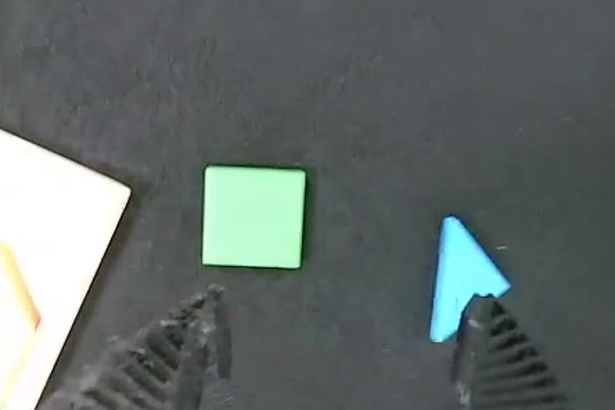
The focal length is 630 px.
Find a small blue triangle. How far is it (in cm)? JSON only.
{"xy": [459, 274], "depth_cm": 23.4}
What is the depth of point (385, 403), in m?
0.253
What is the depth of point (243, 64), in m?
0.224
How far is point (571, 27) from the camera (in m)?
0.227
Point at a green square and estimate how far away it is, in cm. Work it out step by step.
Pixel: (255, 219)
Edge pixels: (203, 215), (304, 219)
Apparent span = √((304 - 203)² + (219 - 215)²) = 101 px
Actual span ≈ 3.7 cm
Distance = focal length × actual span / apparent span = 630 × 3.7 / 101 = 23.1 cm
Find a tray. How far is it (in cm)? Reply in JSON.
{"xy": [43, 198], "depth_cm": 22.9}
